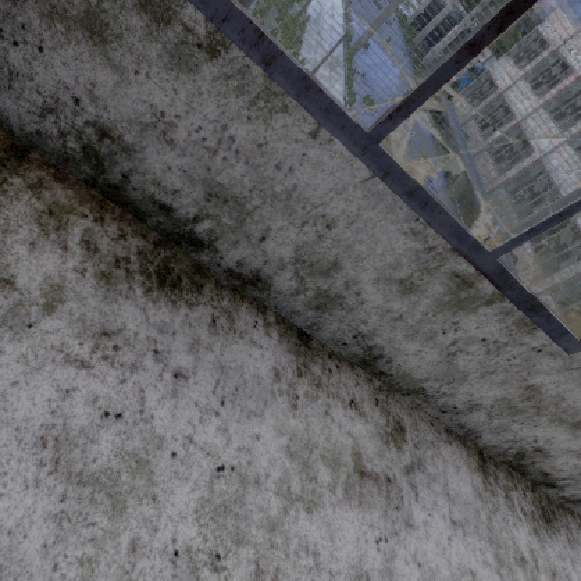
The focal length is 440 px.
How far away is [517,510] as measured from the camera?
9.46 ft

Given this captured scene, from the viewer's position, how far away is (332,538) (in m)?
1.70

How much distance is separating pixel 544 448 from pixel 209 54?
2907 mm

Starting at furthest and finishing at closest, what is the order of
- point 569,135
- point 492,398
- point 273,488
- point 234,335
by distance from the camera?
point 569,135 > point 492,398 > point 234,335 > point 273,488

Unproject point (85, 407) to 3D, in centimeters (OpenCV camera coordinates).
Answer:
(-63, 36, 128)

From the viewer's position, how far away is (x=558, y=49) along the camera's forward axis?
32.4 m

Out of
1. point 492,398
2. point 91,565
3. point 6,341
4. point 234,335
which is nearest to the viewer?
point 91,565

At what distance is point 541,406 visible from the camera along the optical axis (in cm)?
260

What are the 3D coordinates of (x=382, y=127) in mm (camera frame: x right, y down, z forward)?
(290, -527, 1575)

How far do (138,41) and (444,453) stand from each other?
250cm

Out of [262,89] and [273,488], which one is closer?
[262,89]

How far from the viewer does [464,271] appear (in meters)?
1.98

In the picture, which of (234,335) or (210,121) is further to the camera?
(234,335)

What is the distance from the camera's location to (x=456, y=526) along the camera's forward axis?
7.64ft

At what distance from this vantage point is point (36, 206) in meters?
1.55

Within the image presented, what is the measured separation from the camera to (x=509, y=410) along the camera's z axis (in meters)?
2.65

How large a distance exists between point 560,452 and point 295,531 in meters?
2.13

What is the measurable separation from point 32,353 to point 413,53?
1998 inches

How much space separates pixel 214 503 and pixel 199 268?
1003 mm

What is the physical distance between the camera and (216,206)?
1.81 meters

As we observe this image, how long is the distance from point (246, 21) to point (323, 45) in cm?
2678

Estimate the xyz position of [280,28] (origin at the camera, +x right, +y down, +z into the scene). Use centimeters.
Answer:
(-61, -1073, 1971)

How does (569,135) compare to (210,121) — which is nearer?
(210,121)
